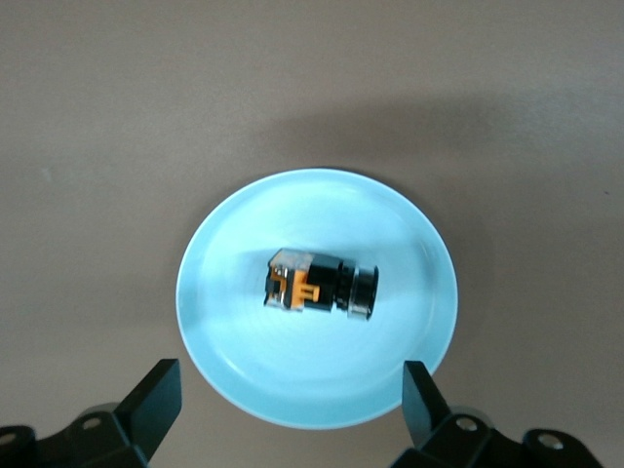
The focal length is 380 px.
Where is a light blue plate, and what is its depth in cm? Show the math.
Position in the image: (310, 370)
Edges: (218, 390), (412, 206)
Apparent span = √((412 − 218)² + (390 − 206)²) = 267 px
Actual span ≈ 18.3 cm
Depth = focal length × actual span ÷ apparent span = 380 × 18.3 ÷ 267 = 26.0 cm
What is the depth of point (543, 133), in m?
0.236
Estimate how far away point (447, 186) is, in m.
0.245
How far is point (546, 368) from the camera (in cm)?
27.8
